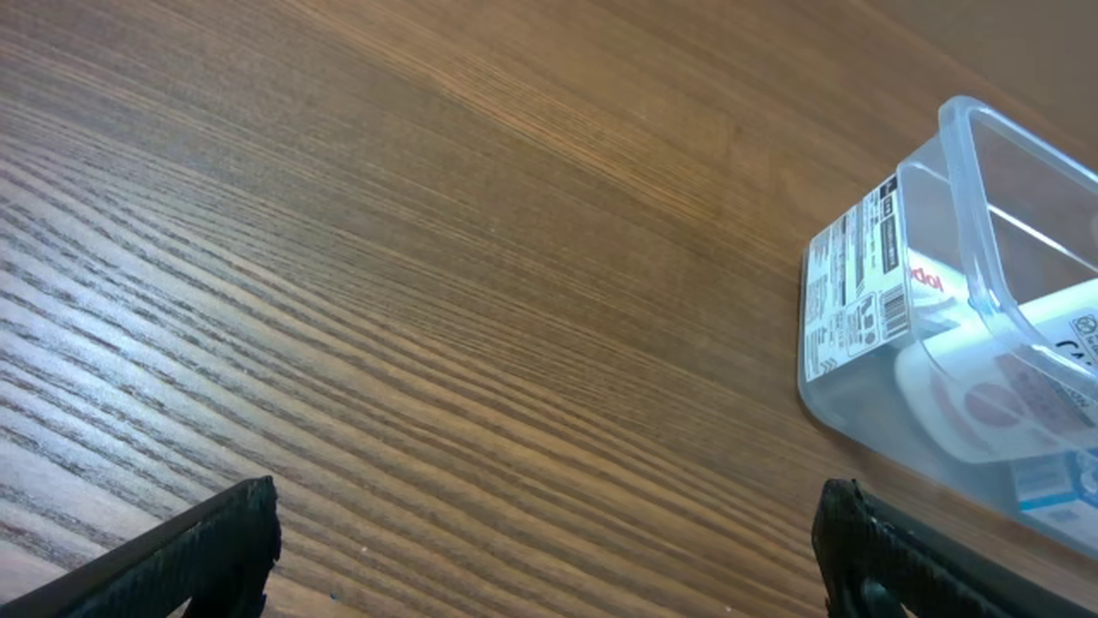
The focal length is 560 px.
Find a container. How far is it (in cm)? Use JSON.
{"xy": [947, 375], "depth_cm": 20.3}
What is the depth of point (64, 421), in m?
0.154
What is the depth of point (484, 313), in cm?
21.9
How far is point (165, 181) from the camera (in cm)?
19.6
